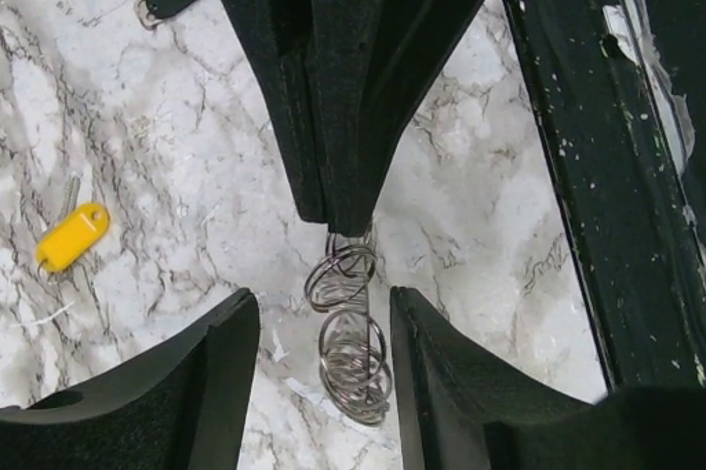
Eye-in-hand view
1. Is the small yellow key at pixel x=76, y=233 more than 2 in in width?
No
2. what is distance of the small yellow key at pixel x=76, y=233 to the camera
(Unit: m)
0.313 m
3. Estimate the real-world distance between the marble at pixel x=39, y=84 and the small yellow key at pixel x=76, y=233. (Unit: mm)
97 mm
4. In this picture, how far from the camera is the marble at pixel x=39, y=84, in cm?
32.8 cm
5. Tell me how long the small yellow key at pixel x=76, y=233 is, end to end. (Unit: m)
0.050 m
